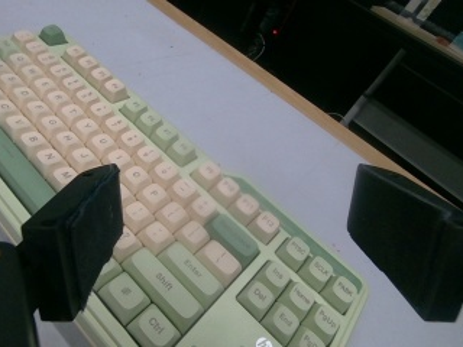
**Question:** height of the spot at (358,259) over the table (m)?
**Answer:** 0.000 meters

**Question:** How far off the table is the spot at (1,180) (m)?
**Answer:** 0.021 meters

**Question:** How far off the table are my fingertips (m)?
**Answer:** 0.118 meters

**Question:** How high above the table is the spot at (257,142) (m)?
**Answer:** 0.000 meters

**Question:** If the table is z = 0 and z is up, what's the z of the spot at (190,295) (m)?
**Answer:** 0.030 meters

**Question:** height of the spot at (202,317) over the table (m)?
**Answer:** 0.024 meters

